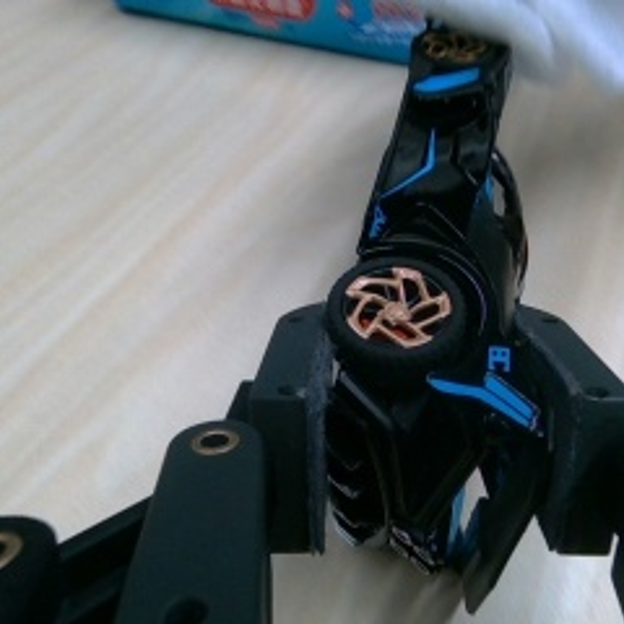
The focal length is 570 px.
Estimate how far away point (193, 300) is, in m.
0.17
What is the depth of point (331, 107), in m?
0.24
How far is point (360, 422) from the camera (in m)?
0.08
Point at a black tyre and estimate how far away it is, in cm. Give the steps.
Location: (396, 308)
Edge pixels: (326, 321), (466, 321)
Size in pixels = 466 - 326 = 140 px
Physical size ≈ 1.9 cm
Depth = focal length * physical size / size in pixels = 570 * 1.9 / 140 = 7.7 cm
